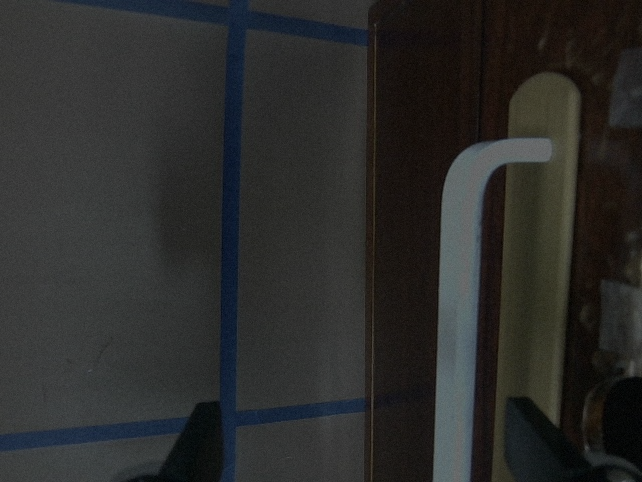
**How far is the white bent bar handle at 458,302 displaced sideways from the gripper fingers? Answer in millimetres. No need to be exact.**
31 millimeters to the right

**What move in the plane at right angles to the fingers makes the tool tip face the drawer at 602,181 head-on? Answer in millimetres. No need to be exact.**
66 millimeters to the right, 78 millimeters up

